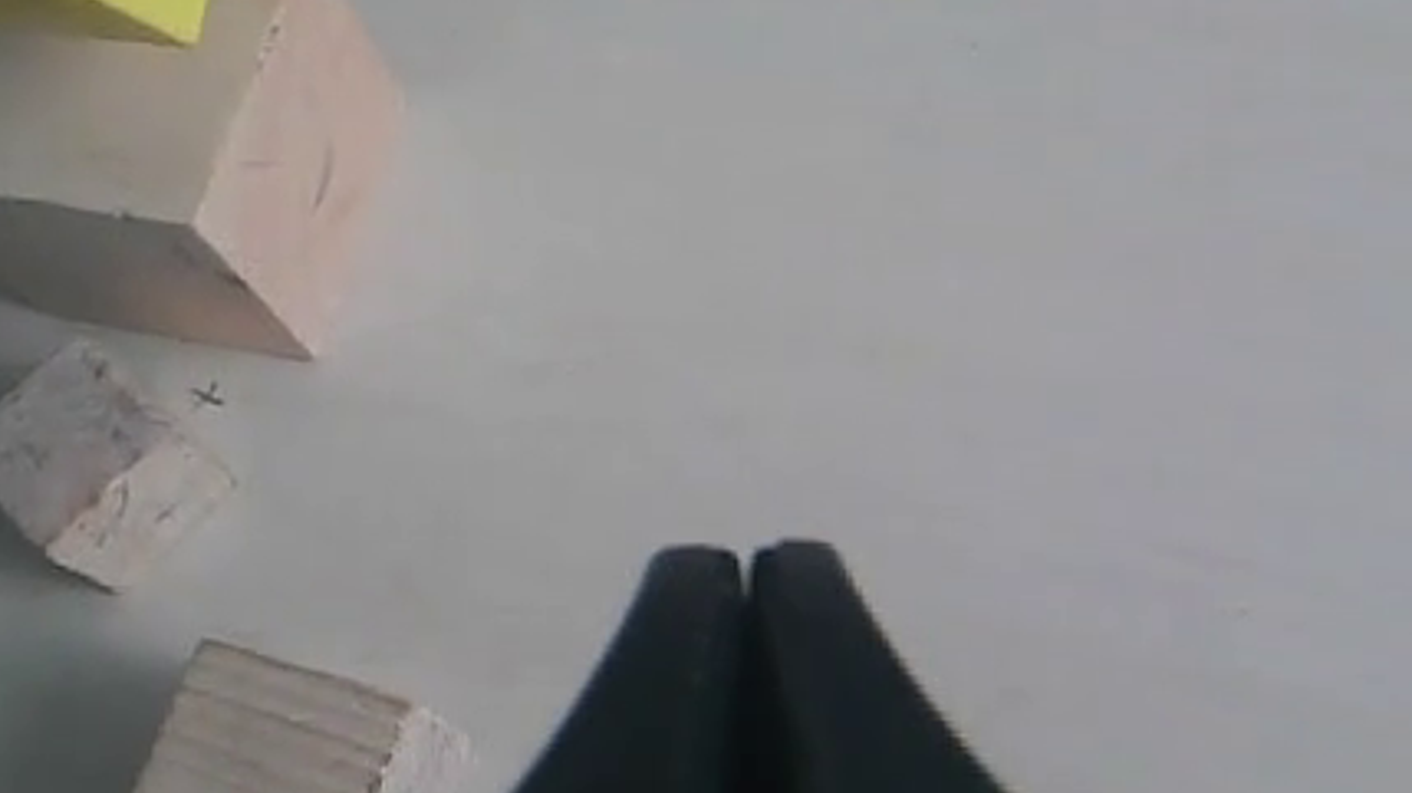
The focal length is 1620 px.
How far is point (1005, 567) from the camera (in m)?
0.38
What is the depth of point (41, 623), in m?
0.41
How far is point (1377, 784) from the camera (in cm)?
35.2
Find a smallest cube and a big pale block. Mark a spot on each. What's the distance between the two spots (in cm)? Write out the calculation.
Smallest cube: pixel (97, 475), depth ≈ 37.6 cm
Big pale block: pixel (149, 189), depth ≈ 36.1 cm
Gap in the image plane ≈ 6.8 cm
Depth gap = 37.6 - 36.1 = 1.5 cm
Distance = √(gap in the image plane² + depth gap²) = √(6.8² + 1.5²) = 7.0 cm
